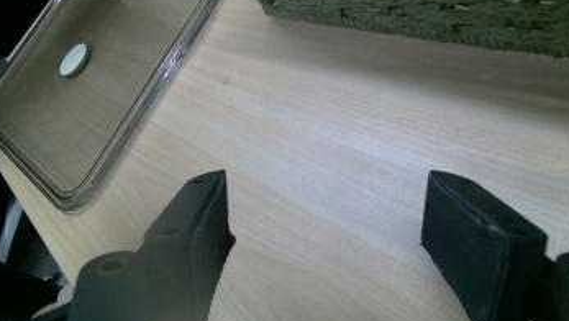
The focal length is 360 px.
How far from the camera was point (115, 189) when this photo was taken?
0.226 metres

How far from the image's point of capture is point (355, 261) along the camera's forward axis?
0.132 meters

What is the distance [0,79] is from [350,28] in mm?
440

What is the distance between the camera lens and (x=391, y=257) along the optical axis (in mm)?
126

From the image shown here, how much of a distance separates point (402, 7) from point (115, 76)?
0.759 ft

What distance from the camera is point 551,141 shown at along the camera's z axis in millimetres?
115

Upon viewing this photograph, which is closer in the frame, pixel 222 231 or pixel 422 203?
pixel 222 231

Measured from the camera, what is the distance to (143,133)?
23.7 centimetres

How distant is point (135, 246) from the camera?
0.196 meters

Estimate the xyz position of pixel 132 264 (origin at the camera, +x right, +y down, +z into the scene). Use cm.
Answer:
(-2.9, 2.0, 6.8)

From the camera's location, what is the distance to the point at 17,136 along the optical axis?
33.4cm

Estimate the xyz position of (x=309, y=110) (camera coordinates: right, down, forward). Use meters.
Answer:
(0.012, -0.024, 0.174)

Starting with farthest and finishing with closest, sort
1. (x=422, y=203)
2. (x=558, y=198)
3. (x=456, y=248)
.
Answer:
1. (x=422, y=203)
2. (x=558, y=198)
3. (x=456, y=248)

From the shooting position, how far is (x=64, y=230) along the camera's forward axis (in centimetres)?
23.6

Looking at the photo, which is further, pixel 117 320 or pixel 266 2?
pixel 266 2

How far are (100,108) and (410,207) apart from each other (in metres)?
0.246

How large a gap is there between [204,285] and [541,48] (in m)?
0.137

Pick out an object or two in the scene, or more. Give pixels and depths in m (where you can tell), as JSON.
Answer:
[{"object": "white round knob", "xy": [74, 59], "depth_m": 0.331}, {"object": "clear lid", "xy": [151, 92]}, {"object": "green woven basket", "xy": [455, 9], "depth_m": 0.132}]
